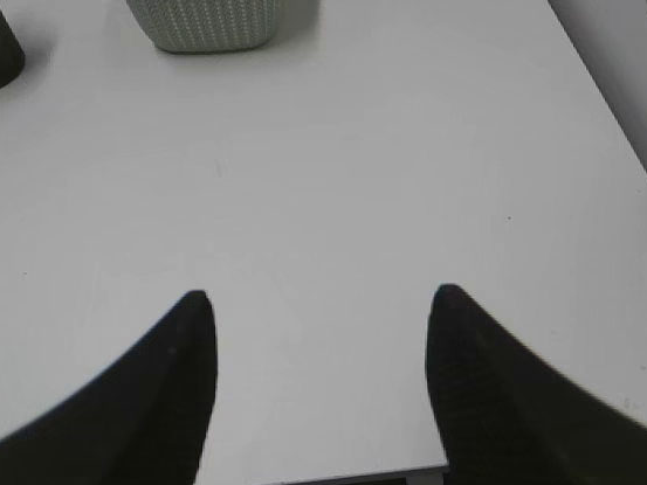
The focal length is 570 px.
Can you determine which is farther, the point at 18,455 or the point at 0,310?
the point at 0,310

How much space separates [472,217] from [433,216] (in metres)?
0.027

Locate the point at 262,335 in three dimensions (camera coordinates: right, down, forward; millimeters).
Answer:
(-38, 58, 362)

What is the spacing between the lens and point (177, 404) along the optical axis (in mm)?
95

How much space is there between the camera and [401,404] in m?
0.334

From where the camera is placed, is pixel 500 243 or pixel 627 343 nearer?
pixel 627 343

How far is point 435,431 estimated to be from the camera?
32.5 cm

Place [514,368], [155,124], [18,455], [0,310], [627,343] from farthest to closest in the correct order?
[155,124] > [0,310] > [627,343] > [514,368] > [18,455]

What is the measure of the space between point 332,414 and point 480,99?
0.947 feet

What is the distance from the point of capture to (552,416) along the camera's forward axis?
75 mm

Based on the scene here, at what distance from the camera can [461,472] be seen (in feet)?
0.336

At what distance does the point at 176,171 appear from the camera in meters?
0.445

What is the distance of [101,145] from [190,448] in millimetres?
409

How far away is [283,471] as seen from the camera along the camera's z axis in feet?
1.040

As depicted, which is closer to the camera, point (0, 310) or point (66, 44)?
point (0, 310)

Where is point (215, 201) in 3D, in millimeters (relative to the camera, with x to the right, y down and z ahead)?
(-80, -31, 426)

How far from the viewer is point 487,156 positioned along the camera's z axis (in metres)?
0.439

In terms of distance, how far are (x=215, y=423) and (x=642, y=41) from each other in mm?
446

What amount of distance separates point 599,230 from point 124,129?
0.373 metres

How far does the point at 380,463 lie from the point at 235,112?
29.9cm

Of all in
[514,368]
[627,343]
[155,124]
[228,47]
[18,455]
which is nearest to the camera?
[18,455]

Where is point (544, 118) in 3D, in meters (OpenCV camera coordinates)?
(0.179, -0.100, 0.460)

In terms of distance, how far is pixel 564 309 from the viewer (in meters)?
0.363
